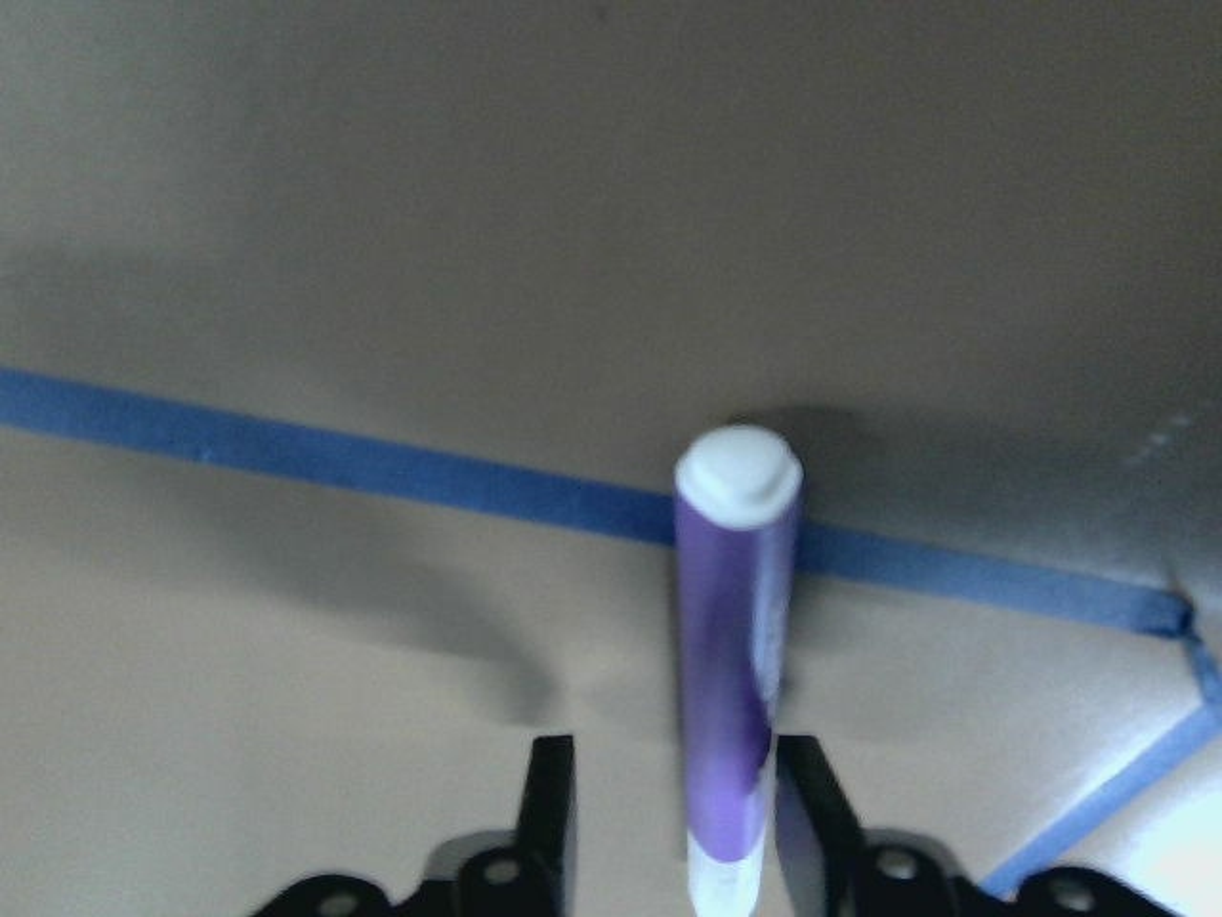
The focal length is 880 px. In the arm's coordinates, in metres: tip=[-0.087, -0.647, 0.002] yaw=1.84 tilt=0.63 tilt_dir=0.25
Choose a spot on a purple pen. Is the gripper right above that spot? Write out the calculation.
Purple pen: at (739, 476)
Spot straight below the gripper: (684, 774)
Gap right in the picture ≈ 0.003 m
Gap up in the picture ≈ 0.073 m
Picture right, in the arm's axes = (cos(yaw), sin(yaw)) = (cos(1.84), sin(1.84)) = (-0.266, 0.964)
Picture up, in the arm's axes = (-sin(yaw), cos(yaw)) = (-0.964, -0.266)
Move = gap right * picture right + gap up * picture up = 0.003 * (-0.266, 0.964) + 0.073 * (-0.964, -0.266) = (-0.071, -0.017) m
Goal = tip + move = (-0.087, -0.647) + (-0.071, -0.017) = (-0.158, -0.664) m
Distance to move = sqrt((-0.071)^2 + (-0.017)^2) = 0.073 m
Lined up (within 0.02 m)? 0.073 >= 0.02, so no
